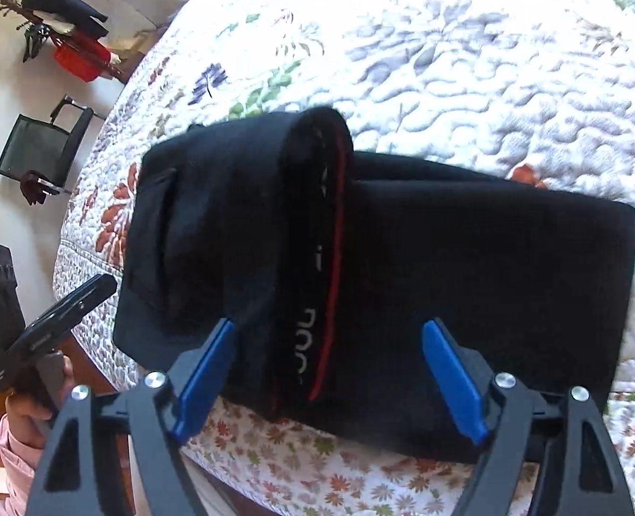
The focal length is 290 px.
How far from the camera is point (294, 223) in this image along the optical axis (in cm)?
13.2

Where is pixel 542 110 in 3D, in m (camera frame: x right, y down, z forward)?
(0.149, -0.098, 0.129)

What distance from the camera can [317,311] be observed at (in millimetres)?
138

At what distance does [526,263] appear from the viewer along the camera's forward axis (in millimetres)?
102

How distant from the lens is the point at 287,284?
13.2 cm

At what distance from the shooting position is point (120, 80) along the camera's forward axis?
147.5 cm

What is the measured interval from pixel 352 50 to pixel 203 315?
0.251 meters

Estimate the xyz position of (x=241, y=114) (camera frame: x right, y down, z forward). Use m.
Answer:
(-0.079, -0.146, 0.263)

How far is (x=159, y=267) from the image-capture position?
6.79 inches

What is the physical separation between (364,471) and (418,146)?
211 mm

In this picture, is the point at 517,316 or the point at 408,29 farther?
the point at 408,29

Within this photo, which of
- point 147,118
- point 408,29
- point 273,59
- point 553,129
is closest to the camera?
point 553,129

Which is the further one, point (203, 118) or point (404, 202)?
point (203, 118)

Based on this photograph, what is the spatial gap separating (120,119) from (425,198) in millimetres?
656

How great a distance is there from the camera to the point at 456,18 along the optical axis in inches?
6.75

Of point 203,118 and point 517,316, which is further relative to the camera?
point 203,118

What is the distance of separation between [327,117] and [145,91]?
1.824 feet

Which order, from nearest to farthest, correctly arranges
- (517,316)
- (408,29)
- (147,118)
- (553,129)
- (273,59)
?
(517,316) < (553,129) < (408,29) < (273,59) < (147,118)

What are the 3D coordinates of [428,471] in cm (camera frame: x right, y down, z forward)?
(6.3, 12.7, 12.7)

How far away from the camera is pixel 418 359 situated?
12.4cm

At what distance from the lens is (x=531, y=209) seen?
0.330 feet

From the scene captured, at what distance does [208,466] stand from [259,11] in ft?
2.024
